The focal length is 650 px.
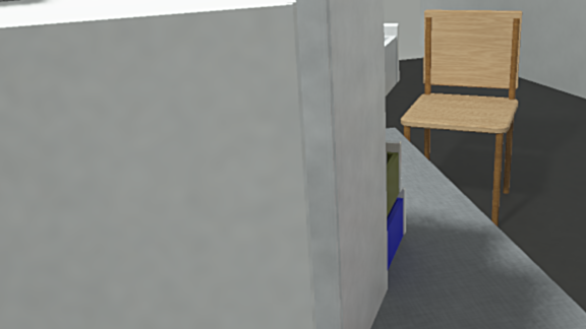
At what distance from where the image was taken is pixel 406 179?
1456 millimetres

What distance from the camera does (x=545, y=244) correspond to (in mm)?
2578

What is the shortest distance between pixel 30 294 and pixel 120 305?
4.9 centimetres

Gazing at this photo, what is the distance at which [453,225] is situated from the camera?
1238mm

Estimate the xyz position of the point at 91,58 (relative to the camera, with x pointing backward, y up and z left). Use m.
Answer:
(-0.325, 0.053, 0.100)

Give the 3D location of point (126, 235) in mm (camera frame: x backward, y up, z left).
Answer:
(-362, -39, 92)

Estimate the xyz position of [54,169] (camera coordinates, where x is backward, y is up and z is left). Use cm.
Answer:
(-34.2, -0.2, 12.4)

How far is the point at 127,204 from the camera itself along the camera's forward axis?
356 millimetres

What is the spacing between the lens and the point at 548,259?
8.107 ft

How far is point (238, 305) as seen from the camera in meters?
0.390

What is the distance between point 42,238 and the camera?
0.355m

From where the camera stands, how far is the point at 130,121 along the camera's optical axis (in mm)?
339

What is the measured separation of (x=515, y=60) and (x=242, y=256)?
8.732 feet

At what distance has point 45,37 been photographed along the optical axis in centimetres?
31.8
